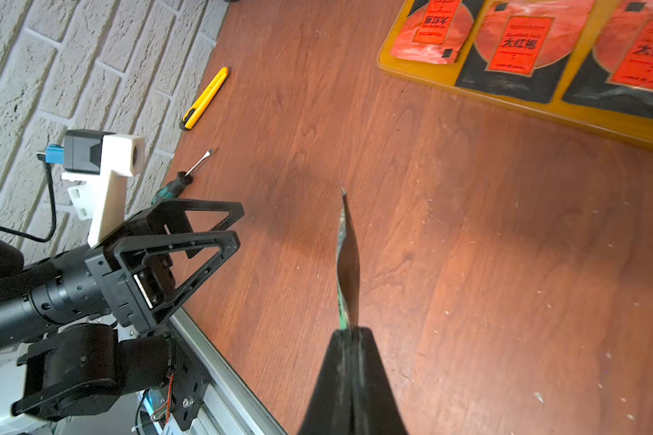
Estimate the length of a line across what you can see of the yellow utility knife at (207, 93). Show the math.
Real span ≈ 14.9 cm
Opposite edges: (182, 129), (226, 67)
Span in pixels = √((226 - 182)² + (129 - 67)²) = 76 px
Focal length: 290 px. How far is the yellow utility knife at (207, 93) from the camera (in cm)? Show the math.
Depth = focal length × real span / span in pixels = 290 × 14.9 / 76 = 56.9 cm
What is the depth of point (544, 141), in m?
0.235
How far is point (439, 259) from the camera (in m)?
0.259
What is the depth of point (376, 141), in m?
0.326
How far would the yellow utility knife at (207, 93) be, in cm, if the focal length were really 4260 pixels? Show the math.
Depth = focal length × real span / span in pixels = 4260 × 14.9 / 76 = 835.2 cm
